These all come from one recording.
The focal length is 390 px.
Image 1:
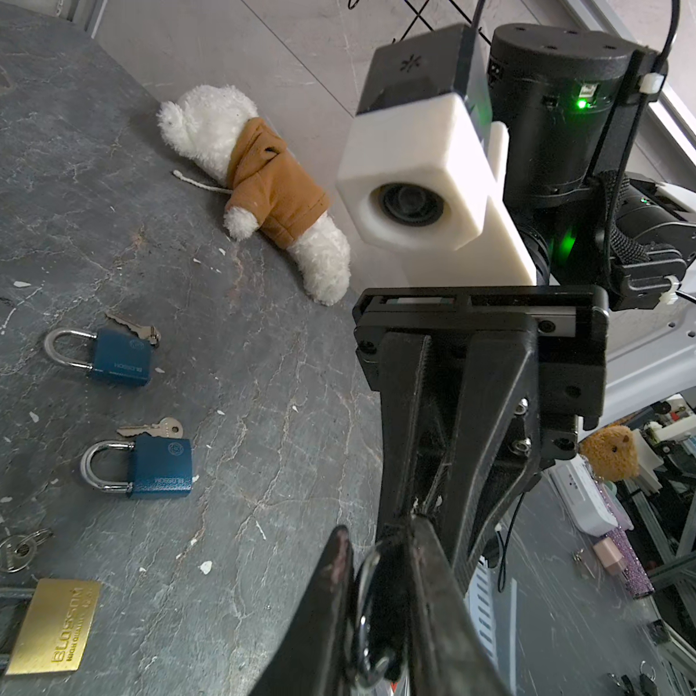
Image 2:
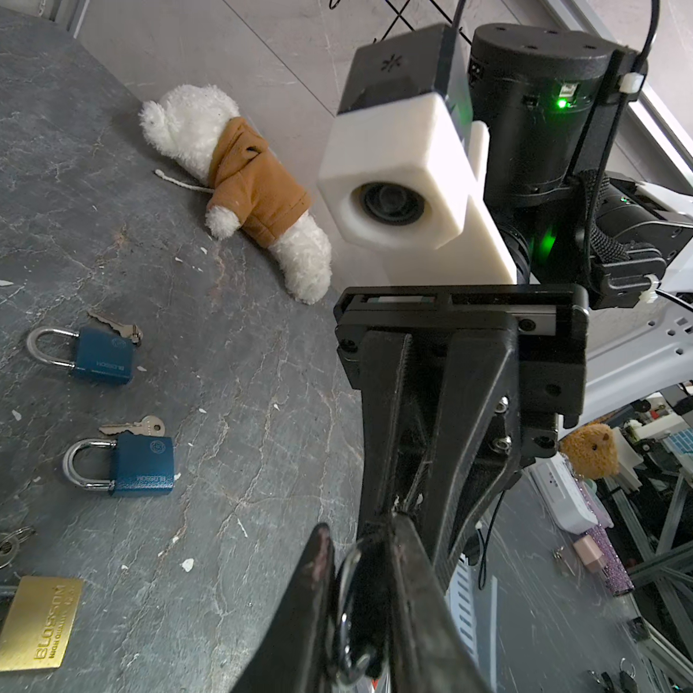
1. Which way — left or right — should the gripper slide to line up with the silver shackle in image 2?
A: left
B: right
A
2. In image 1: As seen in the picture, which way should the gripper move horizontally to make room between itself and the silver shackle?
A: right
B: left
A
